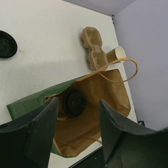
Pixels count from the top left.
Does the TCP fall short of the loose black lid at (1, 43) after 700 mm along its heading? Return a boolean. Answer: false
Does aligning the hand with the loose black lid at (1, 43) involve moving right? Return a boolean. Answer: false
